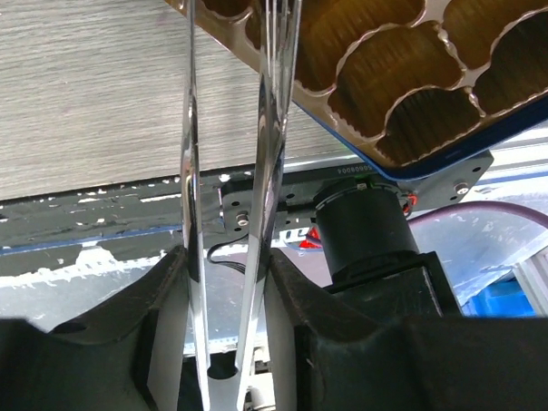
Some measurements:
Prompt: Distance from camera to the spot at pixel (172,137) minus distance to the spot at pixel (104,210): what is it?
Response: -4.8 centimeters

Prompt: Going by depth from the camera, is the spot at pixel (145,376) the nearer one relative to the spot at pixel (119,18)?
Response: Yes

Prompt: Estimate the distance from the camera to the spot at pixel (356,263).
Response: 26.5 centimeters

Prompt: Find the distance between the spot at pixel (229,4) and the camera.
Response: 10.6 centimeters

